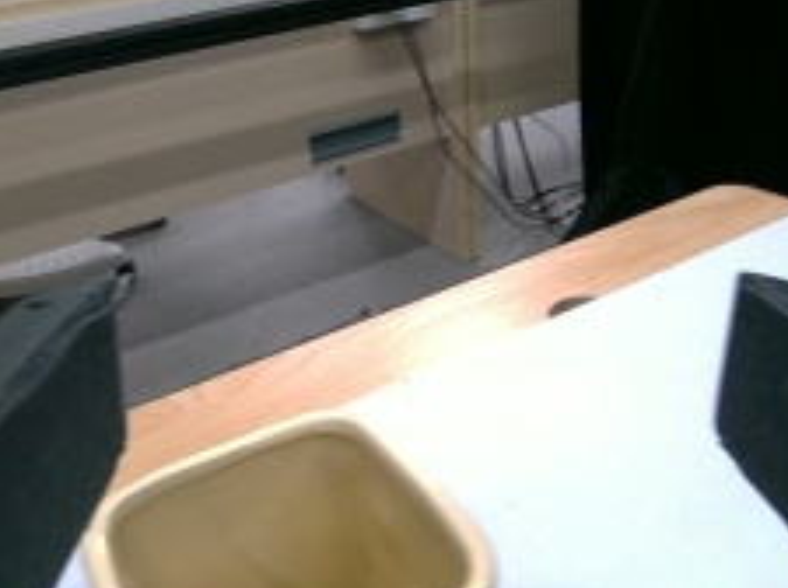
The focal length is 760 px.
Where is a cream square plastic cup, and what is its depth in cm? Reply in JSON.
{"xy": [288, 561], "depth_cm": 23.2}
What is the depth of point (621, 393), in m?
0.383
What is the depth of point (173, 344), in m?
1.632
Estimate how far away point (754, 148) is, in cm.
146.9
